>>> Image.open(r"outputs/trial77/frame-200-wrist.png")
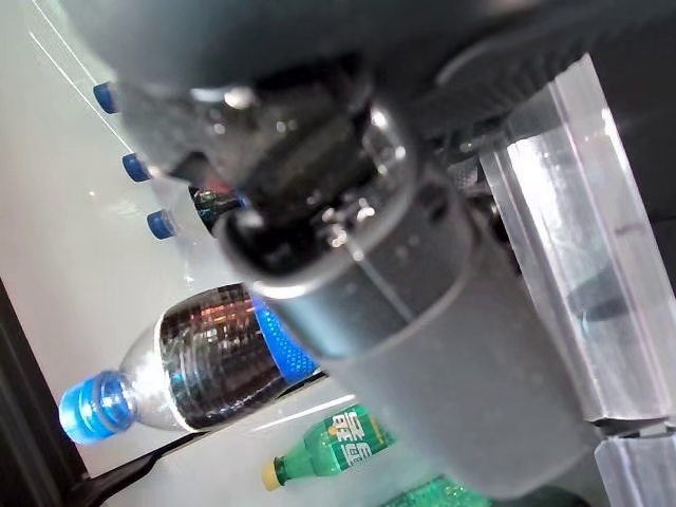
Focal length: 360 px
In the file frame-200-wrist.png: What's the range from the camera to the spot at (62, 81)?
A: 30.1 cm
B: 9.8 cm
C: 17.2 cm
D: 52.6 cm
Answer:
D: 52.6 cm
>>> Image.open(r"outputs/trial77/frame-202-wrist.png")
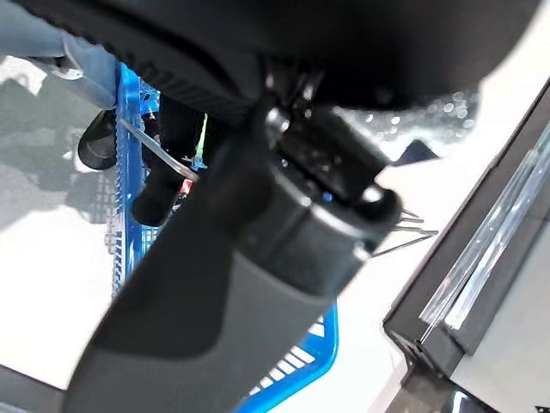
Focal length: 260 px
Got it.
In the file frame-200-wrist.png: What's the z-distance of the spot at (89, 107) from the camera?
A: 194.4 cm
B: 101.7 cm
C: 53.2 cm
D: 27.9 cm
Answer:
C: 53.2 cm
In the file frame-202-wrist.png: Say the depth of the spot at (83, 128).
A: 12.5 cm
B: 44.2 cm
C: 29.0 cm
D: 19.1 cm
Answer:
B: 44.2 cm
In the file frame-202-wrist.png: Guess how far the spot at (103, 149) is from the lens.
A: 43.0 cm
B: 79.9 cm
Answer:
A: 43.0 cm
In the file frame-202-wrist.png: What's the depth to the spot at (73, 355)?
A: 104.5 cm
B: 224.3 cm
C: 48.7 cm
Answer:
C: 48.7 cm
